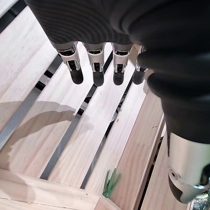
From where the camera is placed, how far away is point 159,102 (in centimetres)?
32.6

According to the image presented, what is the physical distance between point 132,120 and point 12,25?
0.861 feet

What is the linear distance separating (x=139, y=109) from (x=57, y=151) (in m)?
0.203

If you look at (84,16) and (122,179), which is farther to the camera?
(122,179)

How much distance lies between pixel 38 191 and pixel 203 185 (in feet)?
0.594

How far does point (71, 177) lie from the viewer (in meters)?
0.232

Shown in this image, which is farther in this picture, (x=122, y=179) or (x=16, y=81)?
(x=122, y=179)

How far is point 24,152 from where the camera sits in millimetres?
191

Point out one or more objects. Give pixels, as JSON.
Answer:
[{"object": "wooden slatted shelf", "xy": [23, 87]}, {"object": "rail", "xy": [112, 183]}]

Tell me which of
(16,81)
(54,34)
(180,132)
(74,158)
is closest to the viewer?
(180,132)

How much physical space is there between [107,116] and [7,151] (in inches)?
6.60

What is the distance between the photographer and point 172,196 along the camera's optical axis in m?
0.201

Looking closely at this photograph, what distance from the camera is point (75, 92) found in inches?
9.16

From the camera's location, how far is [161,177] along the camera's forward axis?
22.5 centimetres

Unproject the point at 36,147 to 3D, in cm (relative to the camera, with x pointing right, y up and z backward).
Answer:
(-10.0, -6.4, -20.0)

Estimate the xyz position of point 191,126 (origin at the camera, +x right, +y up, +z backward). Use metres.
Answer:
(0.039, -0.010, -0.061)

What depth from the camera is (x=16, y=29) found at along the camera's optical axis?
185 mm

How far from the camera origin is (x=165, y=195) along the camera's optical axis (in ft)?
0.680
